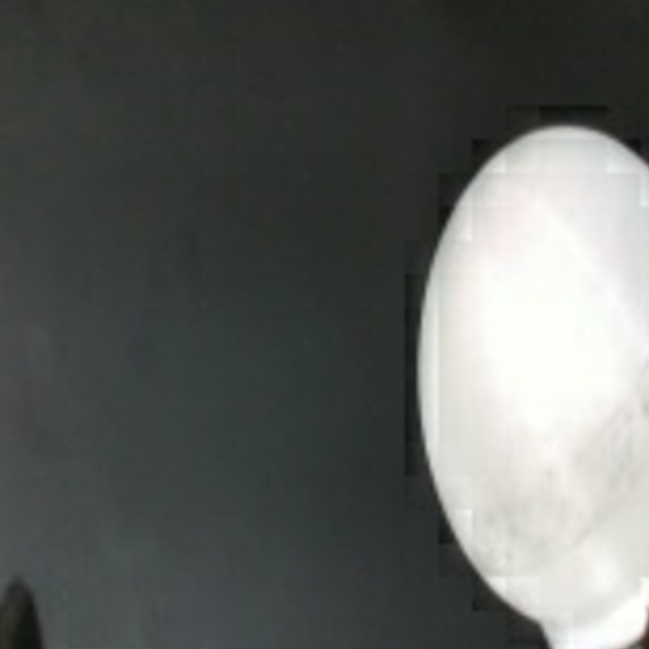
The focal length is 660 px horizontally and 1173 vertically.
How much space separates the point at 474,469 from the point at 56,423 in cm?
11.9

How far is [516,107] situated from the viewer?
0.17 m

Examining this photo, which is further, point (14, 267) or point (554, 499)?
point (14, 267)

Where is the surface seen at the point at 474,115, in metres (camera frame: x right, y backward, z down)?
(0.039, -0.175, -0.031)

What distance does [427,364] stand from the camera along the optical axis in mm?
140

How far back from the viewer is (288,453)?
18.4cm

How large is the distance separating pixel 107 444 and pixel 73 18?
6.7 centimetres

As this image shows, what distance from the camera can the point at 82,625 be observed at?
0.626 ft

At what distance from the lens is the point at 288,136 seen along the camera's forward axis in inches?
7.01

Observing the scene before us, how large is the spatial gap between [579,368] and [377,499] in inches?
2.96

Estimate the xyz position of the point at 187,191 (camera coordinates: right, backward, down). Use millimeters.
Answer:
(-37, -181, -20)

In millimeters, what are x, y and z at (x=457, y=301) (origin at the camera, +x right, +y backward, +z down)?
(26, -133, -3)

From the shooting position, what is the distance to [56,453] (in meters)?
0.19

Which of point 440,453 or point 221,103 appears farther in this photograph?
point 221,103

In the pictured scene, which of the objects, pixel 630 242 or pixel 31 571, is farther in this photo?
pixel 31 571

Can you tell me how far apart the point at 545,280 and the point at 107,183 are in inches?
4.64

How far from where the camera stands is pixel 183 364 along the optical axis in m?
0.18

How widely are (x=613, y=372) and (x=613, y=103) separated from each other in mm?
71

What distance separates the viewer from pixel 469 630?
0.601ft

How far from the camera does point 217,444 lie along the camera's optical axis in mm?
185

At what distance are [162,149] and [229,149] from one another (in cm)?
1.9
